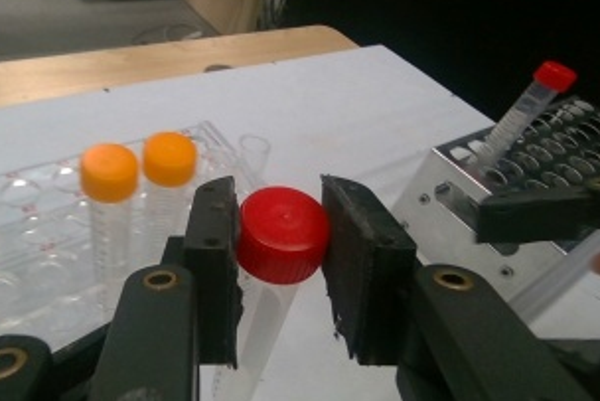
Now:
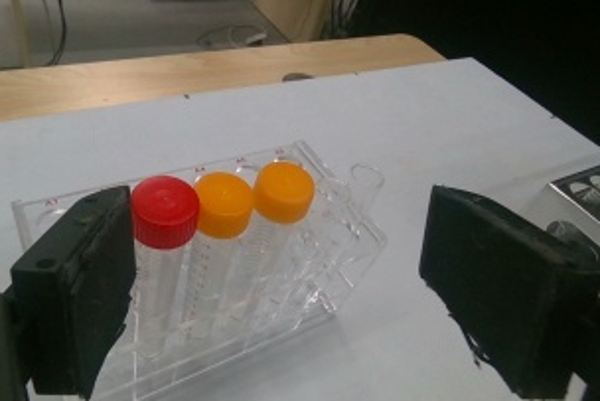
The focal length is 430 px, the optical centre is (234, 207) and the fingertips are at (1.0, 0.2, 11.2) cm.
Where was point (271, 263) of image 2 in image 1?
[174, 230]
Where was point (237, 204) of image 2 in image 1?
[120, 169]
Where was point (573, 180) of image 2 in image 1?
[453, 146]
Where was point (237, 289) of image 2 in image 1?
[148, 258]
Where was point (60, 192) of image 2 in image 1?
out of view
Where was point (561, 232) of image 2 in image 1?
[449, 191]
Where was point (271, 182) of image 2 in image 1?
[156, 150]
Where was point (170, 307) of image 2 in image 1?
[83, 279]
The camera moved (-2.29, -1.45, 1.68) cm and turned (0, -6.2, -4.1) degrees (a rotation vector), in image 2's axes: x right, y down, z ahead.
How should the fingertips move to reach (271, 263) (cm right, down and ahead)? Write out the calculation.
Match in image 1: (174, 230)
Lens distortion: small
Without the rotation = (174, 230) rotated by (0, 6.2, 4.1) degrees = (219, 227)
Disparity in x = 219 - 271 = -52 px
Pixels from centre = 219 - 234 = -15 px
Depth = (focal length · move right - pixels from centre · move ahead) / disparity = (430 · (-2.29) - (-15) · 1.68) / (-52) = (-984.7 - (-25.2)) / (-52) = -959.5 / (-52) = 18.5 cm
Right of the camera = (x - centre x) · depth / focal length = (271 - 234) · 18.5 / 430 = 1.6 cm
Down from the camera = (y - centre y) · depth / focal length = (263 - 207) · 18.5 / 430 = 2.4 cm
Offset = (right, down, depth) - fingertips = (1.6, 2.4, 18.5) - (1.0, 0.2, 11.2) = (0.6, 2.2, 7.3) cm
Between the fingers? no
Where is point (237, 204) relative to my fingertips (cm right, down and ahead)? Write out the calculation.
Match in image 1: (120, 169)
Lens distortion: small
Without the rotation = (120, 169) rotated by (0, 6.2, 4.1) degrees = (171, 164)
Disparity in x = 171 - 237 = -66 px
Pixels from centre = 171 - 234 = -63 px
Depth = (focal length · move right - pixels from centre · move ahead) / disparity = (430 · (-2.29) - (-63) · 1.68) / (-66) = (-984.7 - (-105.84)) / (-66) = -878.86 / (-66) = 13.3 cm
Right of the camera = (x - centre x) · depth / focal length = (237 - 234) · 13.3 / 430 = 0.1 cm
Down from the camera = (y - centre y) · depth / focal length = (204 - 207) · 13.3 / 430 = -0.1 cm
Offset = (right, down, depth) - fingertips = (0.1, -0.1, 13.3) - (1.0, 0.2, 11.2) = (-0.9, -0.3, 2.1) cm
Between the fingers? no
